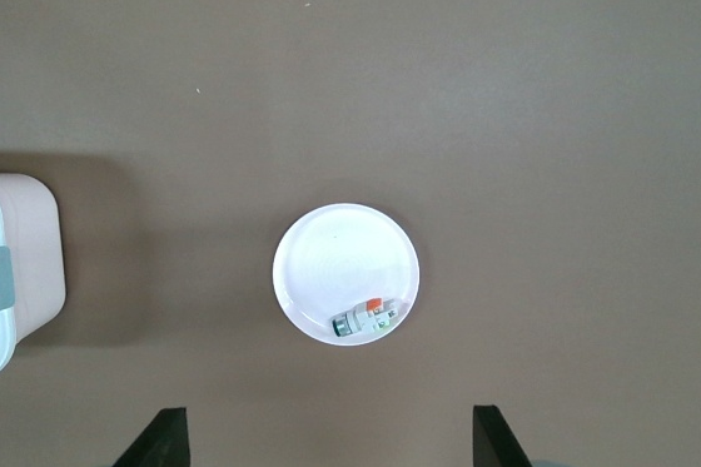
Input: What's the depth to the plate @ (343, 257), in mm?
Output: approx. 621 millimeters
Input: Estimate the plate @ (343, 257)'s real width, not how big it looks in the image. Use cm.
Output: approx. 18.4 centimeters
